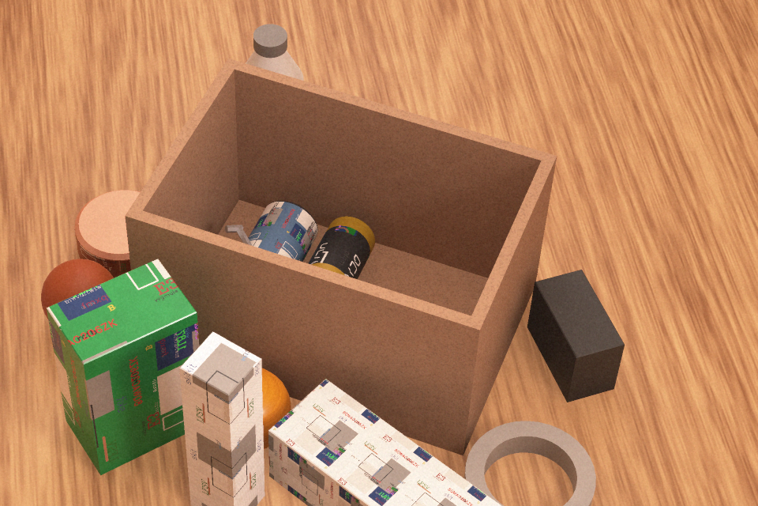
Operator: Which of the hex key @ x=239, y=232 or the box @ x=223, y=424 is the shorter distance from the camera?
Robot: the box
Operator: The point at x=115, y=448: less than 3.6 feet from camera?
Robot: no
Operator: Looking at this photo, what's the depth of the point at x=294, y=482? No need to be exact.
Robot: ~5 feet
